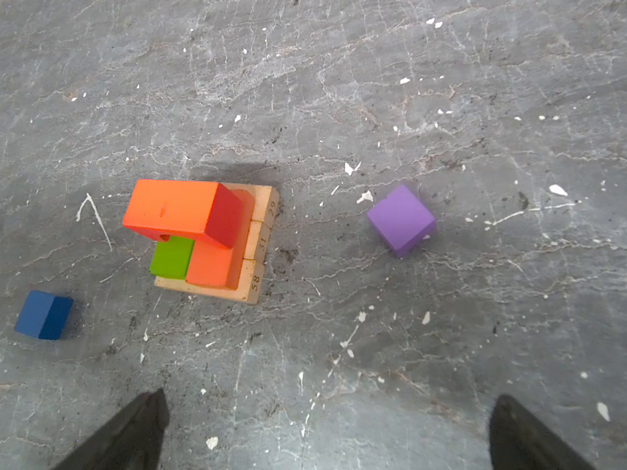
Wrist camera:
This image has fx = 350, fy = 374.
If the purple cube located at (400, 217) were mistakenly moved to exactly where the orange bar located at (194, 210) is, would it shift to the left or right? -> left
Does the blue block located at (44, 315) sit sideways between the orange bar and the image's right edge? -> no
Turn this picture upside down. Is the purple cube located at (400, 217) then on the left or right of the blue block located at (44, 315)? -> left
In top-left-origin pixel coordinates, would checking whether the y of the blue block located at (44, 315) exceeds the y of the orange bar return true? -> yes
